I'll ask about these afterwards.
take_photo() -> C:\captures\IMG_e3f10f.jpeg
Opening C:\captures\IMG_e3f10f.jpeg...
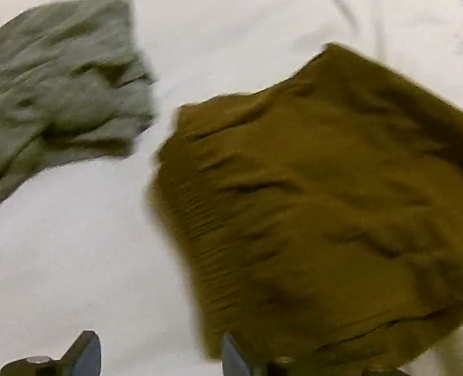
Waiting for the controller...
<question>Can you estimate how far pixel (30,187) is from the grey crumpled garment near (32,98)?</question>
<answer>65 millimetres</answer>
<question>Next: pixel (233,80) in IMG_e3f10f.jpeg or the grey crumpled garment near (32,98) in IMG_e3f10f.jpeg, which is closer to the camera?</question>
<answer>the grey crumpled garment near (32,98) in IMG_e3f10f.jpeg</answer>
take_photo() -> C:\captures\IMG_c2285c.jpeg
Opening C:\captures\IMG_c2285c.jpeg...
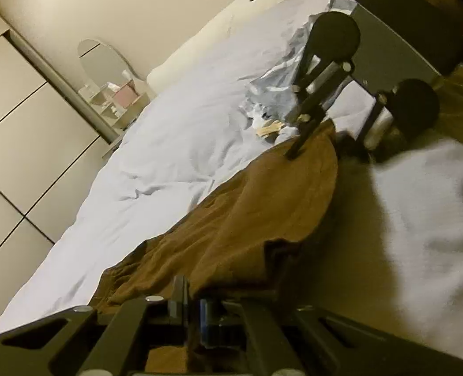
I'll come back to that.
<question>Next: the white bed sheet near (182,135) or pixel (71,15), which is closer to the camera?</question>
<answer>the white bed sheet near (182,135)</answer>
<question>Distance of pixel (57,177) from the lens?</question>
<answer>2292 millimetres</answer>
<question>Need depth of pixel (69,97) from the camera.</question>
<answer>2507 millimetres</answer>
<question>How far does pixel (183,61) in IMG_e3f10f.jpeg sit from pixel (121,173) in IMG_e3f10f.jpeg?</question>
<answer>134 millimetres</answer>
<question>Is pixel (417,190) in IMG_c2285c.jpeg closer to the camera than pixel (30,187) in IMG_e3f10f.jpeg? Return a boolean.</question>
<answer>true</answer>
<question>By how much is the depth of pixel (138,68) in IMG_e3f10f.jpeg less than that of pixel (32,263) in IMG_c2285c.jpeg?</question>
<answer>1638 millimetres</answer>
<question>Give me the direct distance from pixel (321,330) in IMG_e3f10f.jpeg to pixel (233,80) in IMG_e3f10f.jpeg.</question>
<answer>225 millimetres</answer>
